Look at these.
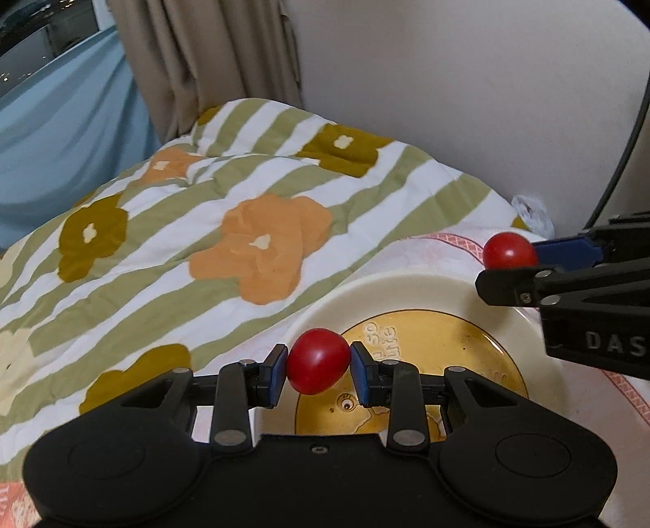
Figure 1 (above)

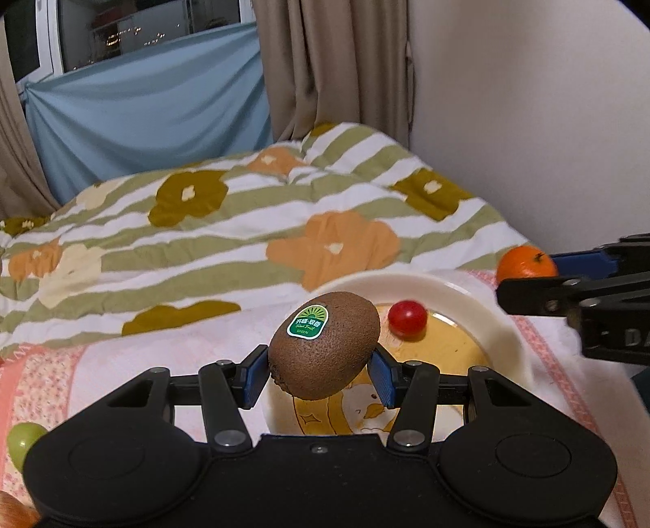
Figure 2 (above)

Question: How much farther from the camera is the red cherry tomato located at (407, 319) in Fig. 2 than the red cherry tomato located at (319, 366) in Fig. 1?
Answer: 9.8 centimeters.

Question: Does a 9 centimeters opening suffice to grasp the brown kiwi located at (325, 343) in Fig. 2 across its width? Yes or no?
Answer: Yes.

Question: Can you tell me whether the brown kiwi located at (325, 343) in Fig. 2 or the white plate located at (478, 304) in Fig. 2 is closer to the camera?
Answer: The brown kiwi.

